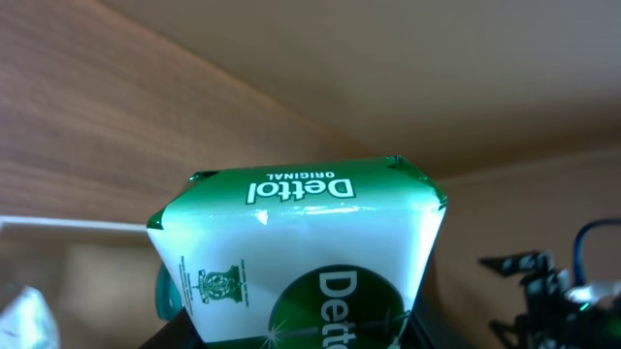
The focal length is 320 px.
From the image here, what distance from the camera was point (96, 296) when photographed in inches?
12.31

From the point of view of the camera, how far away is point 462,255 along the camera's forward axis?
80.1cm

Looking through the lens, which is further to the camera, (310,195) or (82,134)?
(82,134)

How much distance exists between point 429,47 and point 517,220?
1.695 feet

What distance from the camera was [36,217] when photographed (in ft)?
0.981

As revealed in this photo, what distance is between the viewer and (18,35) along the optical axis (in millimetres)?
331

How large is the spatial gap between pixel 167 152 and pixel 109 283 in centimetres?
16.6

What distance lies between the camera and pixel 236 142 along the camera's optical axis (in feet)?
1.600

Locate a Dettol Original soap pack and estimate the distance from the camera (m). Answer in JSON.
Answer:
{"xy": [290, 241], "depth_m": 0.058}

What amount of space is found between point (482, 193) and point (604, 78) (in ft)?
1.223

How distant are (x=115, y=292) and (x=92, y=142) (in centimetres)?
16.7

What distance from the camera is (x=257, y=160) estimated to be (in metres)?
0.506

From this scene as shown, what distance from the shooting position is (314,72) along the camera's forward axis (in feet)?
1.688

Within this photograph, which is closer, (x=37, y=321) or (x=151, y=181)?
(x=37, y=321)

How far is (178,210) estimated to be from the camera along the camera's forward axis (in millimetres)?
59

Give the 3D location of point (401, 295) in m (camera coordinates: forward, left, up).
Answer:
(0.063, -0.018, -0.024)

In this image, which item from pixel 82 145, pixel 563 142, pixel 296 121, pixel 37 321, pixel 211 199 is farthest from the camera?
pixel 563 142

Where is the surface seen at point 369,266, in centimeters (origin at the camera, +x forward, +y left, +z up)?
(6.0, -1.1, -1.7)
